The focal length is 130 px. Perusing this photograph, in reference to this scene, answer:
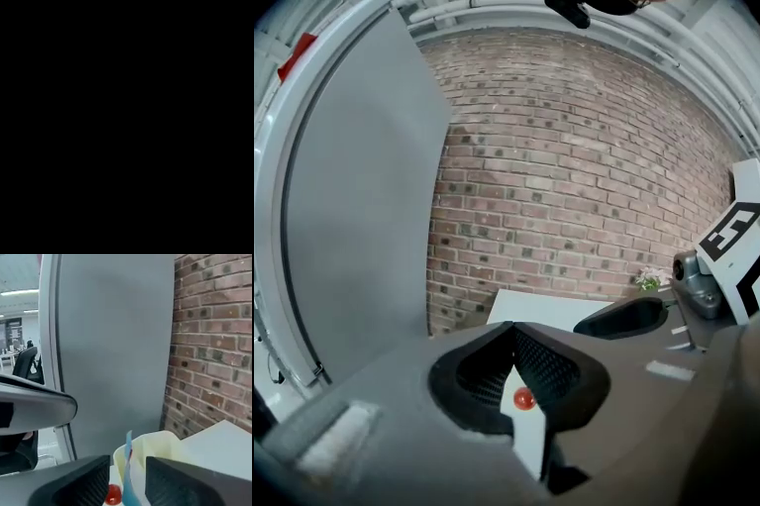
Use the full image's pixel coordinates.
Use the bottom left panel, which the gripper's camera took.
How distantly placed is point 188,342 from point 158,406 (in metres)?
0.35

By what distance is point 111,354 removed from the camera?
1.633ft

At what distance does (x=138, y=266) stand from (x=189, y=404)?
643 mm

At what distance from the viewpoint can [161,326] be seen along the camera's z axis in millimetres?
563

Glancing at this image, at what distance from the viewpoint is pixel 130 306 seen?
479 mm

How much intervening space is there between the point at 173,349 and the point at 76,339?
49.0 cm

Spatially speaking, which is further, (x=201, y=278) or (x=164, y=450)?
(x=201, y=278)

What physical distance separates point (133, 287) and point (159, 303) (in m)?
0.14

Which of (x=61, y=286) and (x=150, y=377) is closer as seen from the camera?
(x=61, y=286)

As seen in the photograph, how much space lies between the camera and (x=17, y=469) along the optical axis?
1.639 ft

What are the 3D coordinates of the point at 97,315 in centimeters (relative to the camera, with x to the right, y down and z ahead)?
(-9.7, -22.0, 43.7)

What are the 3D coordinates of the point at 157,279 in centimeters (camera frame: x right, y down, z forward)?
(12.8, -42.4, 49.2)

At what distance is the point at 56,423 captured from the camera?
10.7cm

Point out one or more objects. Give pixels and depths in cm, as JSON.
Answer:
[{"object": "box", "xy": [162, 439], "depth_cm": 21.3}]

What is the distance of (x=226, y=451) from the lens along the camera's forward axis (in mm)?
283

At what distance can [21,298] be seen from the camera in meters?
3.37

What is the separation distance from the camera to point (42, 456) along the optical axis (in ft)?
3.37
